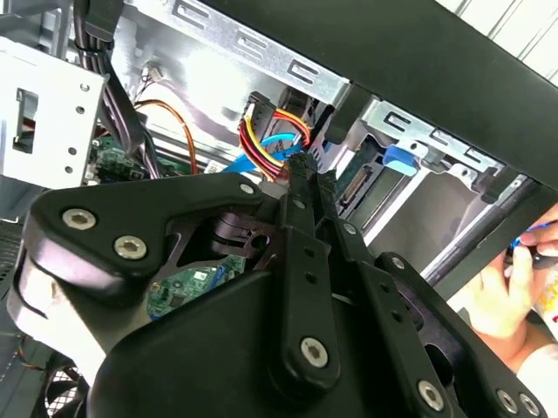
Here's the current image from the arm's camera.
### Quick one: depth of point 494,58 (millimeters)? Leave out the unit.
133

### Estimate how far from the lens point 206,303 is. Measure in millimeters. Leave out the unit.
72

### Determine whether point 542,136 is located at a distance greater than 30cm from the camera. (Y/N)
N

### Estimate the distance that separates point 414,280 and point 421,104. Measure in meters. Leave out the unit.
0.073

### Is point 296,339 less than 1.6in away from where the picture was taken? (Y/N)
N

